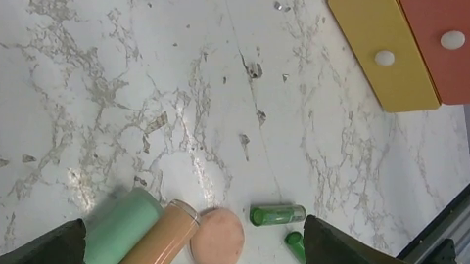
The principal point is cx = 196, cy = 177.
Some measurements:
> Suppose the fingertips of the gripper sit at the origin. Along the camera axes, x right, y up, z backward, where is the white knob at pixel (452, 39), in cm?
(26.8, 16.3, -24.5)
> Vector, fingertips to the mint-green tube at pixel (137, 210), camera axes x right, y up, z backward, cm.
(-4.2, -0.6, -13.5)
